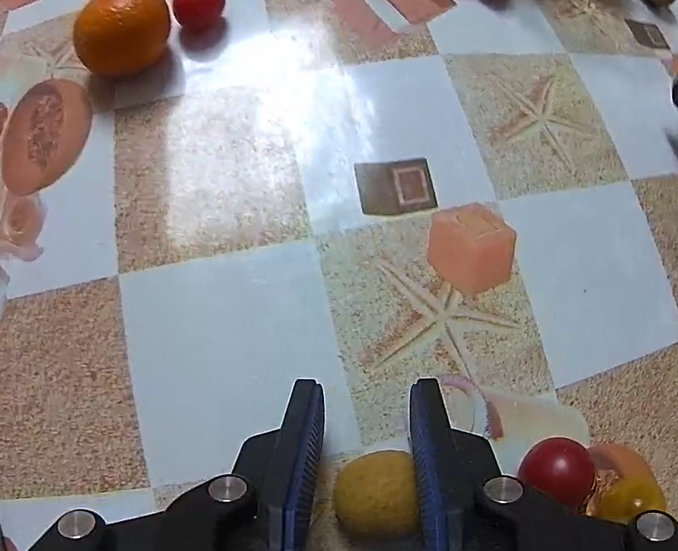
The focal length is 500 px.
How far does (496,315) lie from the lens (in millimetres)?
151

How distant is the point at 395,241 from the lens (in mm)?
157

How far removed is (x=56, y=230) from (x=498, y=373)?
0.15 meters

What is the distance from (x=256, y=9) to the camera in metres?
0.18

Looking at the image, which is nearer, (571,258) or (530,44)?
(571,258)

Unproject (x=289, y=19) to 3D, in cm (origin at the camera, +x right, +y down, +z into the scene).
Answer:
(-2.1, -10.3, 18.3)

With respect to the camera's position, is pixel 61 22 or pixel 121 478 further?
pixel 61 22

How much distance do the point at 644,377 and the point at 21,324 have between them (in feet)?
0.69

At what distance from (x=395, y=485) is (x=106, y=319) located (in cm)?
9.8

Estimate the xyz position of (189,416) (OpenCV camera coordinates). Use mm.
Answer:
(-43, 41, 137)

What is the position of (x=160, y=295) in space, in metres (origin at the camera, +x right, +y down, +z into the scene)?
(-0.055, 0.006, 0.147)

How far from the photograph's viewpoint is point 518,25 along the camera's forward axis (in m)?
0.19

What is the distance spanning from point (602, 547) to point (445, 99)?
0.16 m

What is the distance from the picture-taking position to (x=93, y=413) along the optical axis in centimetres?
13.4

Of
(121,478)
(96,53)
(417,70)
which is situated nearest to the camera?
(121,478)

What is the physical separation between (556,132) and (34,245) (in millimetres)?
196

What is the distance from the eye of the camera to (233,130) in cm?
16.6

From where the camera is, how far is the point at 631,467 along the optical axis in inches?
5.43

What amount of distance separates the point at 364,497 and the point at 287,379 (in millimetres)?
42

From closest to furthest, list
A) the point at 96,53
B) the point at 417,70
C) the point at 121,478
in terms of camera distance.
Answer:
the point at 121,478 → the point at 96,53 → the point at 417,70

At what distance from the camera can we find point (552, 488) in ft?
0.39

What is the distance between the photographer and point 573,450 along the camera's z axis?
0.12 metres

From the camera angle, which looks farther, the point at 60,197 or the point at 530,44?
the point at 530,44
